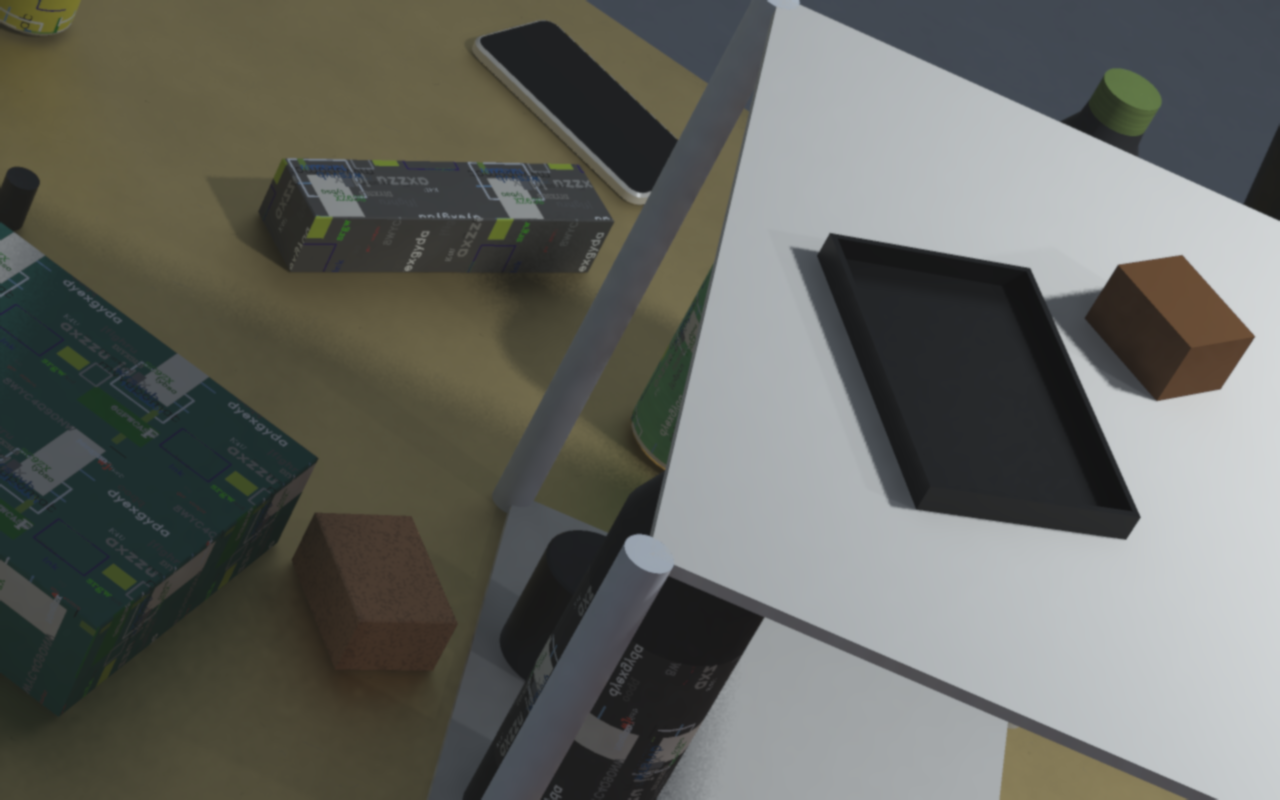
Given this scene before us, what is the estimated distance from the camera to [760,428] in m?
1.594

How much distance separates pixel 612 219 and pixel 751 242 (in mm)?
491

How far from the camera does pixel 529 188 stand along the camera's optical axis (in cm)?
216.3

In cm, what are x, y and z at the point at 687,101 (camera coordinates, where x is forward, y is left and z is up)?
(235.9, -2.7, 17.1)

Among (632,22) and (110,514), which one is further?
(632,22)

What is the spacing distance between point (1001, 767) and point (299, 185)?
457 millimetres

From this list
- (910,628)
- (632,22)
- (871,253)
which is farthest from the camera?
(632,22)

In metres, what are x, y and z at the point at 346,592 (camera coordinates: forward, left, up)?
(1.879, 0.134, -0.088)

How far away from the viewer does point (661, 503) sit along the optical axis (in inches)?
60.42

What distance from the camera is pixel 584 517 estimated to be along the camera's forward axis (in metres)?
2.041

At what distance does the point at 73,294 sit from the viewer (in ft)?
6.284

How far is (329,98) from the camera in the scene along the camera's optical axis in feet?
7.278

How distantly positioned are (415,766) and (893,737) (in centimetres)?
26.6

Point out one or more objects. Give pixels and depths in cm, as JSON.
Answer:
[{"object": "phone", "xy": [580, 105], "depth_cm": 229.6}, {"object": "cylinder", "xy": [17, 196], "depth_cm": 201.2}]

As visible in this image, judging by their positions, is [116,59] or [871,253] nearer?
[871,253]

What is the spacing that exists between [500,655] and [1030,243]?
1.110ft

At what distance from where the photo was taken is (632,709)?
175.5cm

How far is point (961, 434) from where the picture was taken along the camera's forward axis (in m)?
1.640
